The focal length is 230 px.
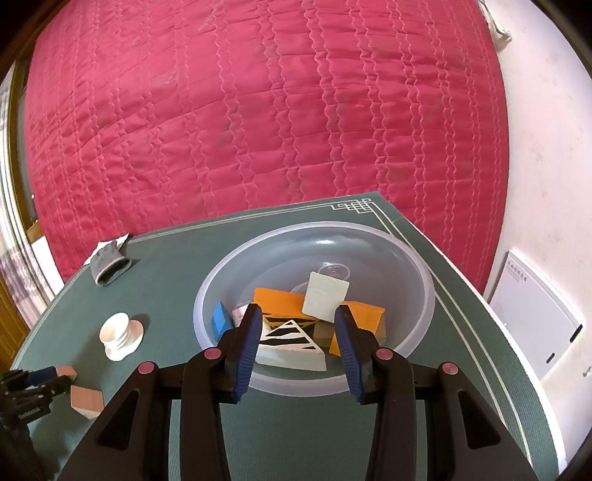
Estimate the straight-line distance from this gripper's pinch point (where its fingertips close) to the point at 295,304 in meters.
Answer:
0.060

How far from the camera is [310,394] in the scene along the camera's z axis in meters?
0.113

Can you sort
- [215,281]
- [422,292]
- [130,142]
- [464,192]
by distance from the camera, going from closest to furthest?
[422,292]
[215,281]
[130,142]
[464,192]

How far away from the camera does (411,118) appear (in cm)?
39.7

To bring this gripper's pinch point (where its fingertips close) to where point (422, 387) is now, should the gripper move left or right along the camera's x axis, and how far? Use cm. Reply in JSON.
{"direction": "right", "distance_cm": 4.3}

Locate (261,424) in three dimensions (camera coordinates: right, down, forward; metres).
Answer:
(-0.024, 0.123, 0.124)

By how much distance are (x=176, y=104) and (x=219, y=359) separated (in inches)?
20.32

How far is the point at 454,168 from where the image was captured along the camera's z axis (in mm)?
444

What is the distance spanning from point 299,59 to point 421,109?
0.287 metres

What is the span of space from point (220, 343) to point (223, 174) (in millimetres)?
444

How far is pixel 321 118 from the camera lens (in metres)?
0.406

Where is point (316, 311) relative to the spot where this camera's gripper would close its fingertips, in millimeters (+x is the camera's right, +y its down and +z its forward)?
(14, 10, 40)

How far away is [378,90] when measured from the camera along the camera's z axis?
1.217 ft

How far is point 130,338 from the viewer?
0.192 meters

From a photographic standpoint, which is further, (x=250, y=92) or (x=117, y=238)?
(x=117, y=238)

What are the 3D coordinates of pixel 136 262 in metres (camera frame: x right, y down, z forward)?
(-0.315, 0.025, 0.368)

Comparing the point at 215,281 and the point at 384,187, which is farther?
the point at 384,187

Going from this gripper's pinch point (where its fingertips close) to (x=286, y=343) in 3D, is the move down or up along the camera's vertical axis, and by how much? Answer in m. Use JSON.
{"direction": "down", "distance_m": 0.030}

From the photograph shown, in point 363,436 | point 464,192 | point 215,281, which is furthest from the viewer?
point 464,192

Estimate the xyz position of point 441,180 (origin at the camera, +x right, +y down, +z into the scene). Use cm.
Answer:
(35.7, -17.3, 46.0)

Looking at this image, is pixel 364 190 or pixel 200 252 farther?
pixel 364 190

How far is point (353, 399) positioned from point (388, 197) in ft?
1.480

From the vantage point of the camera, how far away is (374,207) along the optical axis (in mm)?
402

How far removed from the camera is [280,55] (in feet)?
1.099

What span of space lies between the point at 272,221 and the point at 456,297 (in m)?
0.326

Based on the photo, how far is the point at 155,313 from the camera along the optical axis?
239 mm

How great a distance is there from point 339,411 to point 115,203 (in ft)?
2.140
